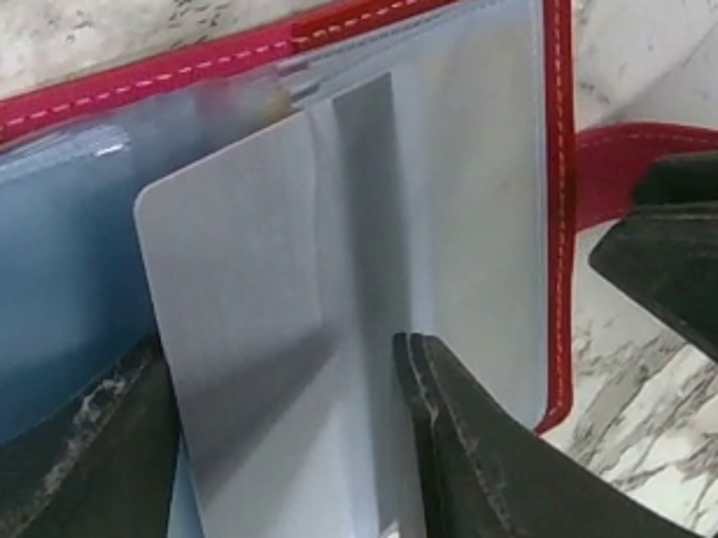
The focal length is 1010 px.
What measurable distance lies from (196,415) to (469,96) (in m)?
0.07

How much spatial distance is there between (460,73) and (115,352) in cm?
7.3

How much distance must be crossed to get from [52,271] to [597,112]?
0.11 meters

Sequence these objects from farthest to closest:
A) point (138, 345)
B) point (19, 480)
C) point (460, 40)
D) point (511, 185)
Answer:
point (511, 185) → point (460, 40) → point (138, 345) → point (19, 480)

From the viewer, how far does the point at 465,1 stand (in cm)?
16.7

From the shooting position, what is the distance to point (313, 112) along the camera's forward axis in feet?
0.49

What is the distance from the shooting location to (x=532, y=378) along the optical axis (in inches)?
8.35

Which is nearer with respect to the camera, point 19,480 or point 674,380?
point 19,480

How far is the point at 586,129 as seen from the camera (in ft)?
0.66

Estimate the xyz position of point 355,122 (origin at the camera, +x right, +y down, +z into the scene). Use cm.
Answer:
(-0.1, -2.3, 15.6)

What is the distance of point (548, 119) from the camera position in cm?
18.9

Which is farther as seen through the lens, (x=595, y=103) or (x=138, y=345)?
(x=595, y=103)

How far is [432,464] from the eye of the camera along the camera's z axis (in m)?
0.10

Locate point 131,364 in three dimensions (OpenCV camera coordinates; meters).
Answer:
(-0.029, 0.012, 0.127)

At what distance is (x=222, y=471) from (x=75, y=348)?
3.1 cm

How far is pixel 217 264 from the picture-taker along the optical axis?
143 mm

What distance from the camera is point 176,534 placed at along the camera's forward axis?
0.16m

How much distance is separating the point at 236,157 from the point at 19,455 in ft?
0.19

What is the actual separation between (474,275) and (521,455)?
0.09 m

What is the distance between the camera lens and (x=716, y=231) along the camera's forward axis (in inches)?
6.47

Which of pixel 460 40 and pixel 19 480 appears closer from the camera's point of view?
pixel 19 480

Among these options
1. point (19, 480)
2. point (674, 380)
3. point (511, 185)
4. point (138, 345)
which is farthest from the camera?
point (674, 380)

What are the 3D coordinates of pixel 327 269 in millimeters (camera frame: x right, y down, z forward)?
(-5, 0, 160)
